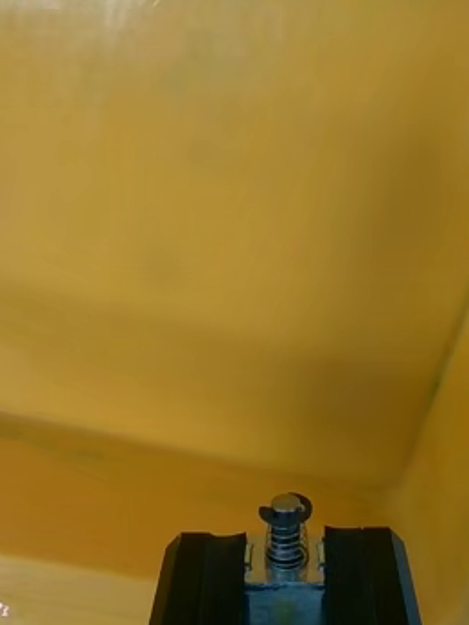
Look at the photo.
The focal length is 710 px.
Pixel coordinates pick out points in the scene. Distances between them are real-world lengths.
Going straight from point (324, 203) to point (245, 505) covers 11.7 cm.
Going straight from point (421, 6) to point (394, 259) covers 9.1 cm.
Going straight from point (126, 63) to point (153, 243) covers 6.4 cm.
Measured from the camera, point (394, 259) is 26.0 cm away.
Between point (421, 6) and point (101, 356), the one that lies farther from the camera is point (101, 356).
